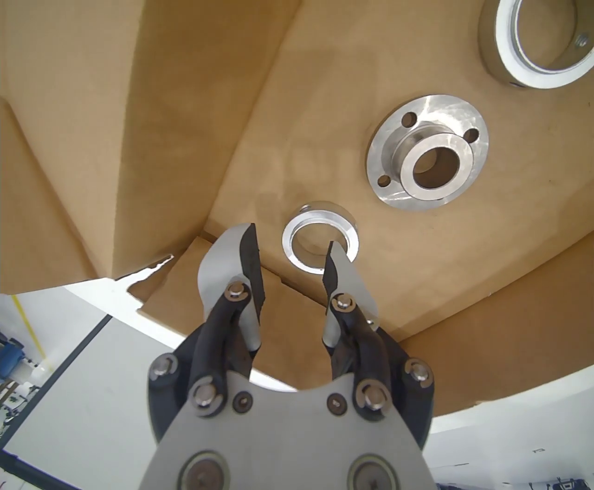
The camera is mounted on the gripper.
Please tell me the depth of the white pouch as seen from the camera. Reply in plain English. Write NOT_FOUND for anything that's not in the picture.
NOT_FOUND

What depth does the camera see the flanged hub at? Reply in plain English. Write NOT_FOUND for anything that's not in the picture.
The range from the camera to the flanged hub is 4.3in.

